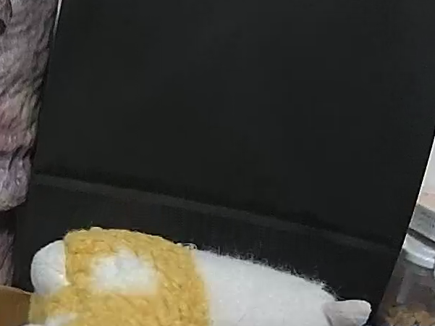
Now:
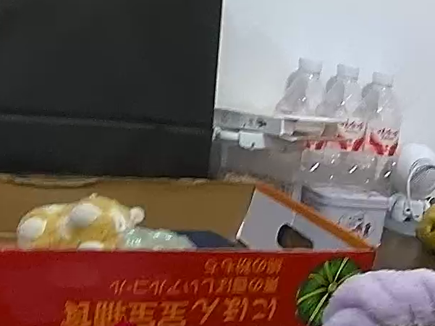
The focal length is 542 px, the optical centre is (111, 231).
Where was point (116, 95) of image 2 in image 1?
[259, 171]
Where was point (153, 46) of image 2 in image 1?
[335, 95]
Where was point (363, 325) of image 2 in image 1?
out of view
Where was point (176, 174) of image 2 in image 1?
hidden
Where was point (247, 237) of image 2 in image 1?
out of view
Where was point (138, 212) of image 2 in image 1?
out of view
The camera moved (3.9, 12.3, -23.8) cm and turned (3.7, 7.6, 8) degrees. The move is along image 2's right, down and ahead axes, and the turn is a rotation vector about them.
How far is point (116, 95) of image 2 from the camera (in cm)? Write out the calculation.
Same point in image 1: (259, 171)
Lens distortion: too large to triangulate
Depth ≈ 58.3 cm
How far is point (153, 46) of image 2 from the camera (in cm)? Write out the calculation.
Same point in image 1: (335, 95)
Lens distortion: too large to triangulate
Depth ≈ 56.9 cm
